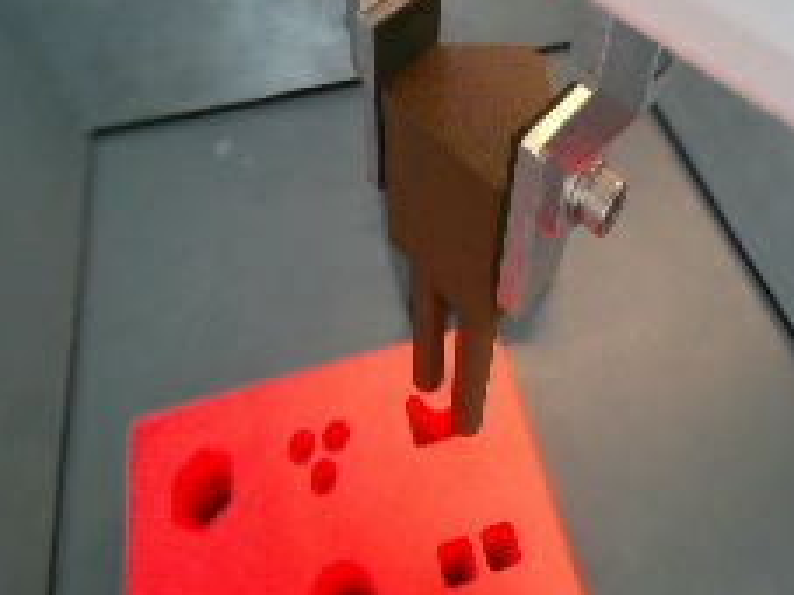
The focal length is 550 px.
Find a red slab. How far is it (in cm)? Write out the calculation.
Pixel: (253, 512)
Edges: (127, 558), (568, 558)
Apparent span = 568 − 127 = 441 px
Real span ≈ 23.5 cm
Depth = focal length × real span ÷ apparent span = 550 × 23.5 ÷ 441 = 29.3 cm
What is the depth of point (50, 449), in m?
0.354
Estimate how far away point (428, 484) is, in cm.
31.2
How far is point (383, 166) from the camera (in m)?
0.149
